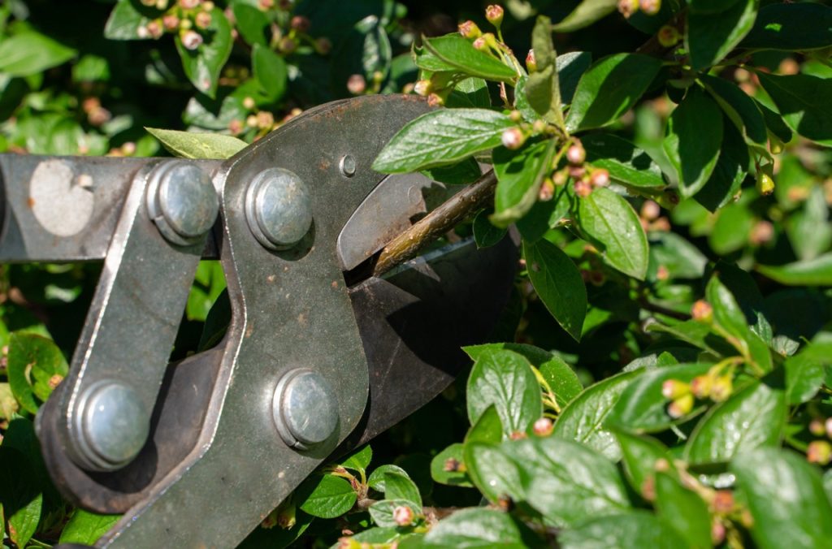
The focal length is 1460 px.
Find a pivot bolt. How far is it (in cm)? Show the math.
Location: (109, 425)
Edges: (100, 470), (119, 382)
Apparent size = sqrt((119 - 100)^2 + (470 - 382)^2) = 90 px
True size ≈ 1.5 cm
Distance from the camera = focal length * true size / apparent size = 1460 * 1.5 / 90 = 24.3 cm
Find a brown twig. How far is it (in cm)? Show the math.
Location: (436, 223)
Edges: (373, 270), (496, 178)
Apparent size = sqrt((496 - 373)^2 + (270 - 178)^2) = 154 px
True size ≈ 3.1 cm
Distance from the camera = focal length * true size / apparent size = 1460 * 3.1 / 154 = 29.4 cm
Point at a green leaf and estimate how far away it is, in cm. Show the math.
Location: (441, 139)
Edges: (373, 164), (509, 118)
Apparent size = sqrt((509 - 373)^2 + (164 - 118)^2) = 144 px
True size ≈ 2.6 cm
Distance from the camera = focal length * true size / apparent size = 1460 * 2.6 / 144 = 26.4 cm
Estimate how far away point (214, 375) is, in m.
0.27
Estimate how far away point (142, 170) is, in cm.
26.3
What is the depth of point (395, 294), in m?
0.30
